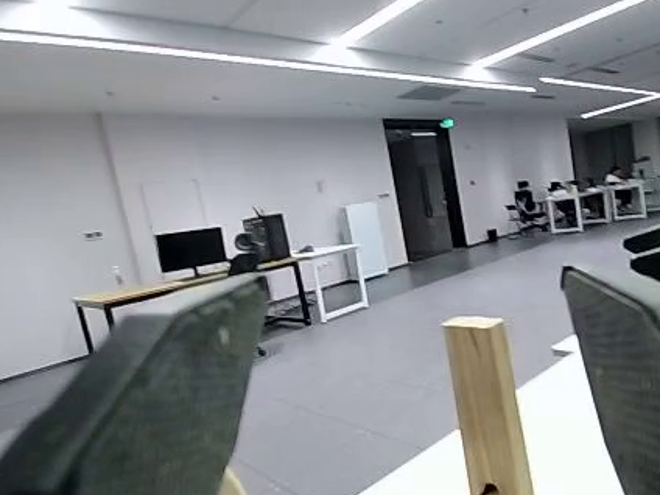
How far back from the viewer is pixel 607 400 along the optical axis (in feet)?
0.249

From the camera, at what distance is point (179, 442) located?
0.222ft

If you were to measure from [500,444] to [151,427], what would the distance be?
0.558 ft

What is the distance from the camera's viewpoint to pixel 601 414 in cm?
7.9

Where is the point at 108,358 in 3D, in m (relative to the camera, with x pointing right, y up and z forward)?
(-0.029, -0.015, 0.065)

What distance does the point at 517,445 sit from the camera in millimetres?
189

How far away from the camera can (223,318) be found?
0.081 m

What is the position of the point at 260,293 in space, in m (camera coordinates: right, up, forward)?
(-0.014, -0.009, 0.094)

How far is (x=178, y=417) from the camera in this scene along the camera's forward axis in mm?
68

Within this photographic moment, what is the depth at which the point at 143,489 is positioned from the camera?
0.061 m

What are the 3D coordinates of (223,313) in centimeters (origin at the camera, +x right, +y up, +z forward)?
(-1.8, -1.1, 8.1)

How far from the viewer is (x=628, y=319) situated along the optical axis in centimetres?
6.8

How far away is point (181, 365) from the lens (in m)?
0.069
